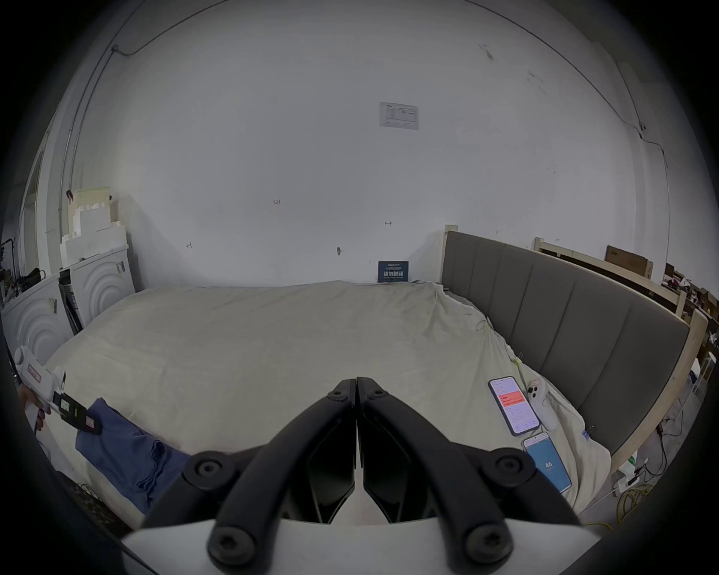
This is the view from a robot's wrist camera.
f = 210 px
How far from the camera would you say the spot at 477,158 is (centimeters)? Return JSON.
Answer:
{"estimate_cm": 101.3}
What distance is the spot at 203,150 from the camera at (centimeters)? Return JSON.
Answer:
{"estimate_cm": 88.1}
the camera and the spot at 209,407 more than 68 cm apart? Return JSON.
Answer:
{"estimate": false}
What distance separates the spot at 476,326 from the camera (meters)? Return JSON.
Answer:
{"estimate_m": 0.656}
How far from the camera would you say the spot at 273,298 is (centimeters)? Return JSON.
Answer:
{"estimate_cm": 94.2}
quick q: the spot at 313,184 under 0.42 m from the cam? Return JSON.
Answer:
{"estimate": false}
